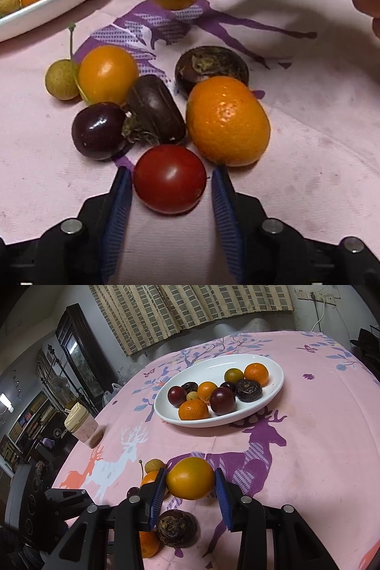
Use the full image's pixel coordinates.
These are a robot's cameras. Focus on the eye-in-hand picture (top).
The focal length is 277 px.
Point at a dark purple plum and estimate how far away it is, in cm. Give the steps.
Location: (100, 131)
Endpoints: (97, 103), (102, 161)
Span in the image = sqrt((102 - 97)**2 + (161 - 103)**2) = 58 px
Actual span ~ 2.8 cm
Distance from the camera = focal length * actual span / span in the image = 277 * 2.8 / 58 = 13.4 cm
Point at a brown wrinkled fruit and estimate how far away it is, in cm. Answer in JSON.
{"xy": [155, 108], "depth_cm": 11.7}
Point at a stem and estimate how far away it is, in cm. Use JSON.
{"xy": [72, 47], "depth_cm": 19.7}
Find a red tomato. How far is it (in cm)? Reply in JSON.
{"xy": [171, 179], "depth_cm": 10.4}
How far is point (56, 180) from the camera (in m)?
0.132
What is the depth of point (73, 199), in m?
0.125
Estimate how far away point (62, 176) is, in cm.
13.3
